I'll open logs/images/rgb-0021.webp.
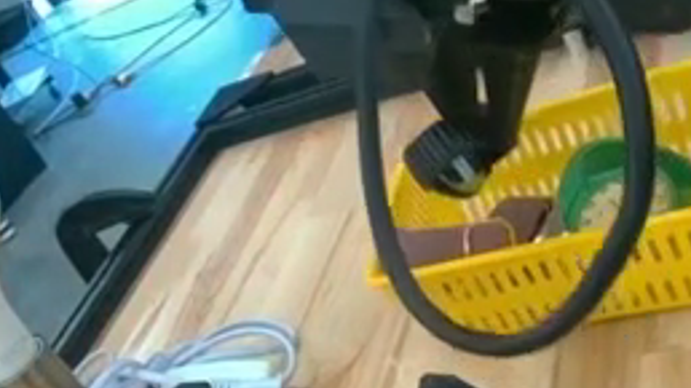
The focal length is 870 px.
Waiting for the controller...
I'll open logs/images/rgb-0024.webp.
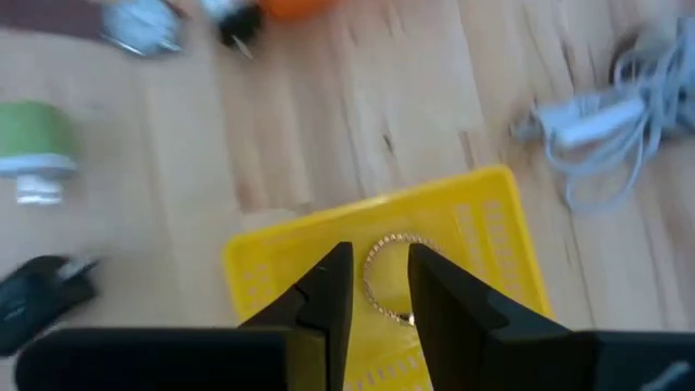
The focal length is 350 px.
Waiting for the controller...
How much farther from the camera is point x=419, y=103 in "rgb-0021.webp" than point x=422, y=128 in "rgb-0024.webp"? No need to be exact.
407 millimeters.

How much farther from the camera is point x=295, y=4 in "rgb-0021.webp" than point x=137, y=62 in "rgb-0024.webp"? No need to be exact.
71 millimeters.

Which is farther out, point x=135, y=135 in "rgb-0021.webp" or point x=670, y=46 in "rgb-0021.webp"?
Point x=135, y=135 in "rgb-0021.webp".

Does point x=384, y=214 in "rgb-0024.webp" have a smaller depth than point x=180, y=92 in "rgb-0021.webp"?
Yes.

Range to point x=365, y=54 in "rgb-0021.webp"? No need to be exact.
About 273 millimeters.

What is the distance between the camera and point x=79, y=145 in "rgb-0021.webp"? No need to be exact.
About 3793 millimeters.

